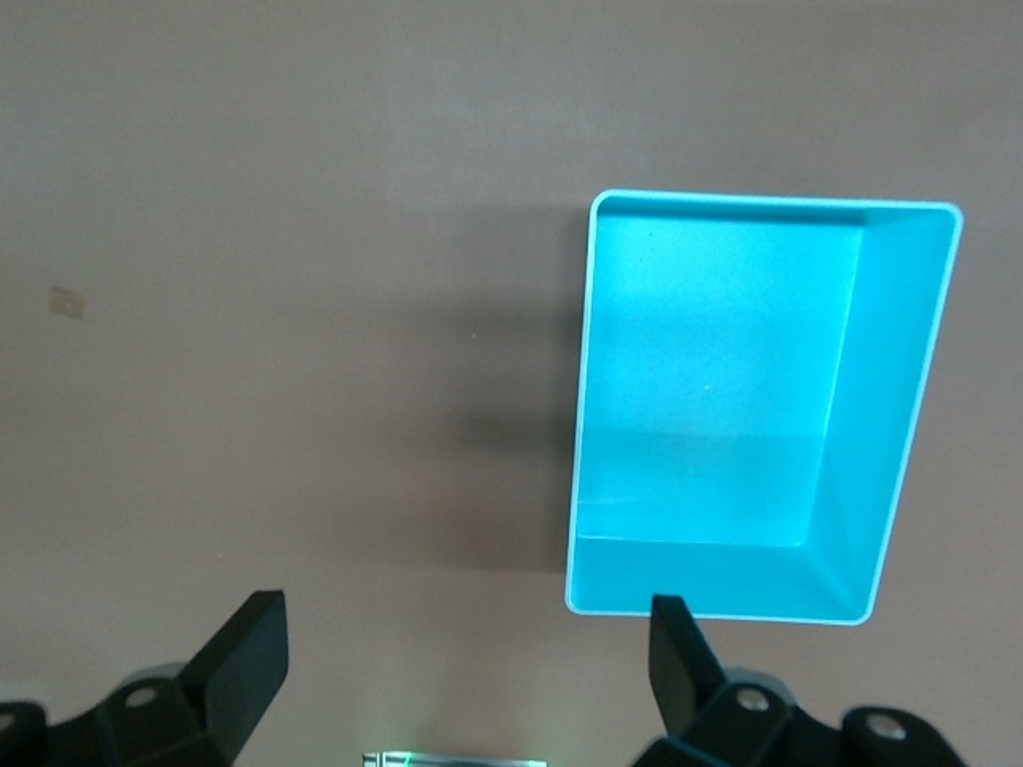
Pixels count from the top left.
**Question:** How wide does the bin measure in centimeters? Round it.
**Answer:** 25 centimeters.

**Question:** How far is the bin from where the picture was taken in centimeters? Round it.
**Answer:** 45 centimeters.

